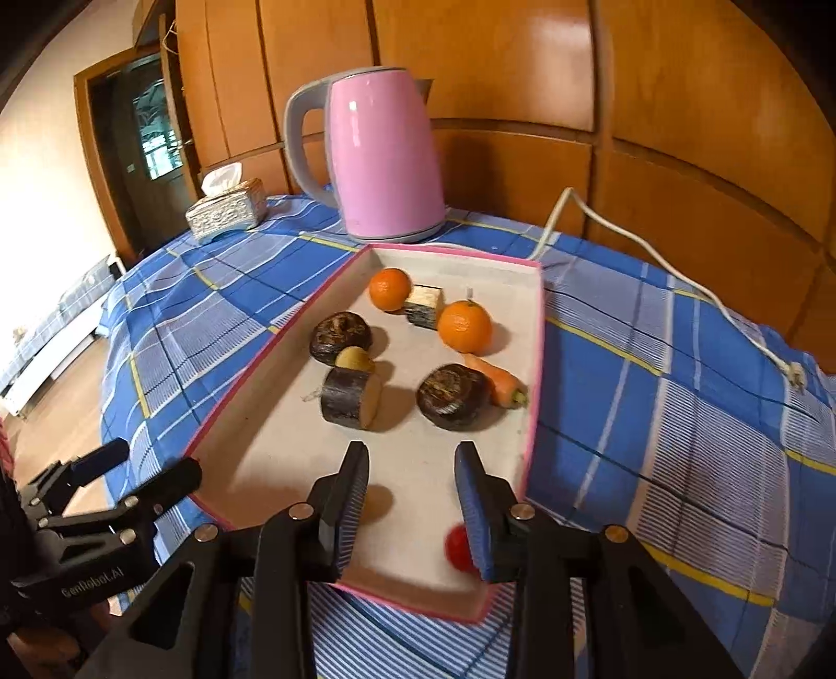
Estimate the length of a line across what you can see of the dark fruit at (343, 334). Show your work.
True span: about 4.8 cm
Edge pixels: (309, 350), (367, 324)
Span in pixels = sqrt((367 - 309)^2 + (350 - 324)^2) = 64 px
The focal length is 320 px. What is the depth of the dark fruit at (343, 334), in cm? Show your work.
Distance = focal length * true span / span in pixels = 320 * 4.8 / 64 = 24.0 cm
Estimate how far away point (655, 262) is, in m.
0.326
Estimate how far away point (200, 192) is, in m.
1.463
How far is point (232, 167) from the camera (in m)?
0.538
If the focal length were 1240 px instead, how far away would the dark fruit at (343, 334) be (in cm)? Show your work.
Distance = focal length * true span / span in pixels = 1240 * 4.8 / 64 = 93.0 cm
